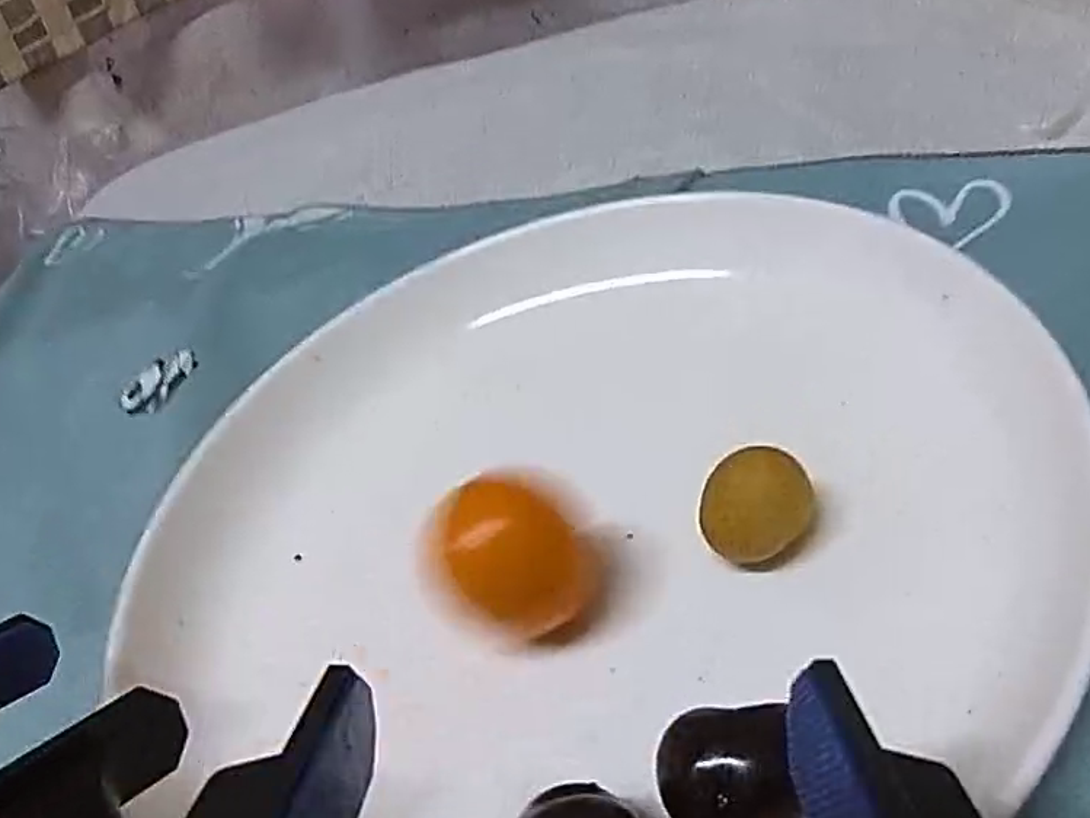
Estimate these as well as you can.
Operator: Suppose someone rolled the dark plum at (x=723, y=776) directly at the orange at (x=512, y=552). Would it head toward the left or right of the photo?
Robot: left
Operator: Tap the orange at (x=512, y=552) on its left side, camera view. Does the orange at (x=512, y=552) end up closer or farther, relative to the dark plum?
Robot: closer
